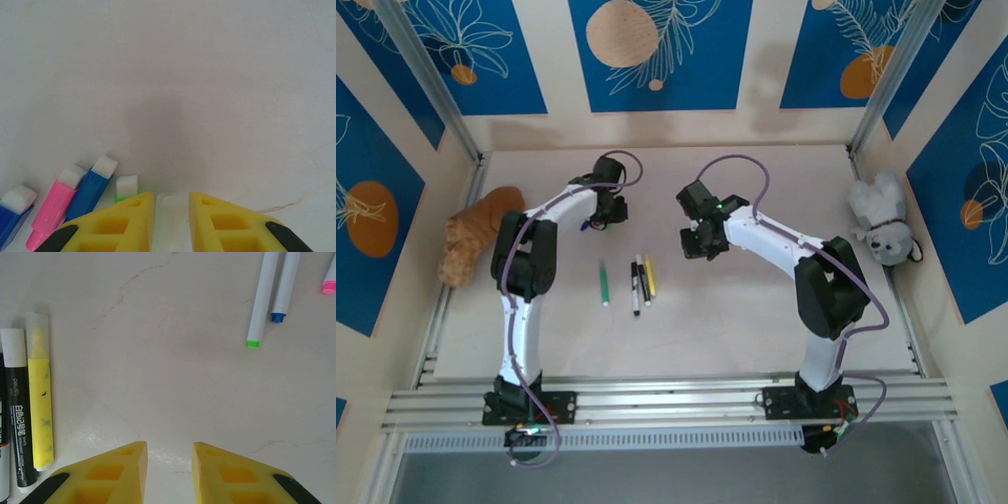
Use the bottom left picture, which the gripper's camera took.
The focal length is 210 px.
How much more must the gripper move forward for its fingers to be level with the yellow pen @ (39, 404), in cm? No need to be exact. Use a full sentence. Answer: The yellow pen @ (39, 404) lies ahead of the gripper tips, along the gripper axis, by 7 cm.
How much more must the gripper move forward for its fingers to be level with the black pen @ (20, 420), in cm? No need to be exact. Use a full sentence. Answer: The black pen @ (20, 420) lies ahead of the gripper tips, along the gripper axis, by 7 cm.
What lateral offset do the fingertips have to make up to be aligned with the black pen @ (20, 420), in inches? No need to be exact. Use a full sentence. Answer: Lining my fingers up with the black pen @ (20, 420) takes a sideways move of 5 in to the left.
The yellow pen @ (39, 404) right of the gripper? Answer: No.
